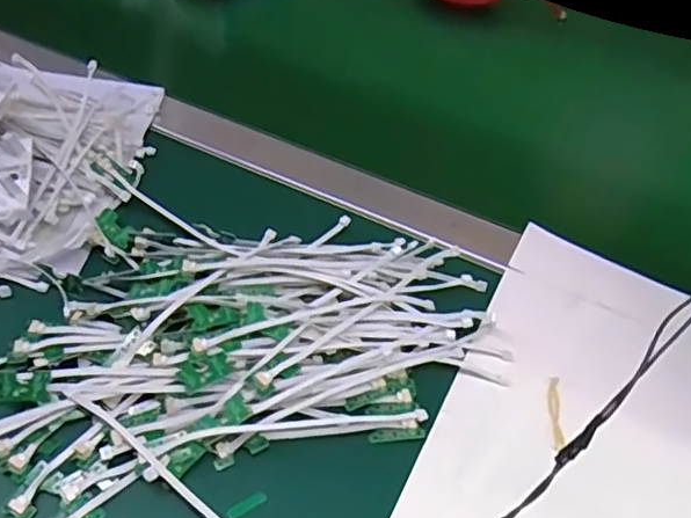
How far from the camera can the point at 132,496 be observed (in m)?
0.33

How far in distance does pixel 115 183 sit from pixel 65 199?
3.5 cm

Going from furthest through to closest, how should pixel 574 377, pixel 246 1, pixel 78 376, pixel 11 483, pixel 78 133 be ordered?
pixel 246 1 → pixel 78 133 → pixel 574 377 → pixel 78 376 → pixel 11 483

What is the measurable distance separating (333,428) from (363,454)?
0.072ft

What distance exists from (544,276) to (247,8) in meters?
0.43

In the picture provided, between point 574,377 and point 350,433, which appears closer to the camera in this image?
point 350,433

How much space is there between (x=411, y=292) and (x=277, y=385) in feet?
0.37

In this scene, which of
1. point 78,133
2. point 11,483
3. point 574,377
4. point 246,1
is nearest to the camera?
point 11,483

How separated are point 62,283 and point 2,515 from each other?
0.464ft

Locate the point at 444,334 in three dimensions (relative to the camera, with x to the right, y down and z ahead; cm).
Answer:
(6.0, 4.7, 40.6)

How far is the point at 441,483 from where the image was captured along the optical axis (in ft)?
1.18

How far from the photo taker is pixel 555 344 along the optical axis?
425mm

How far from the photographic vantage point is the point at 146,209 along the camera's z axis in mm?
448

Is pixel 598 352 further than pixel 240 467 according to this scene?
Yes

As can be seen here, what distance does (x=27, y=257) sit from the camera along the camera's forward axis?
1.314 feet

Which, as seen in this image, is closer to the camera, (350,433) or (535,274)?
(350,433)

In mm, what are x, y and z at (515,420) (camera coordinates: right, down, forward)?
(98, 95, 389)

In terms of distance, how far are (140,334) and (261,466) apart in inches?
4.01

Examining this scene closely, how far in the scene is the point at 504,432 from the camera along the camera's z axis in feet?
1.26

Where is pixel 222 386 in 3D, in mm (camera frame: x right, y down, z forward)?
(-69, 71, 358)

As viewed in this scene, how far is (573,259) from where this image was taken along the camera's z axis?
1.537 feet

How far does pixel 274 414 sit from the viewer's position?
35.5 centimetres

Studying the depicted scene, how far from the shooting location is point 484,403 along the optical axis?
1.291ft
